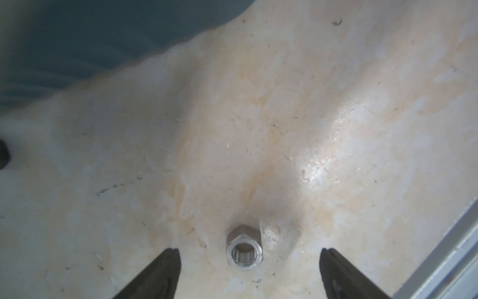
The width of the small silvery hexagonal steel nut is 2.2 centimeters.
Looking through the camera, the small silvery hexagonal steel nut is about 10.6 centimeters away.
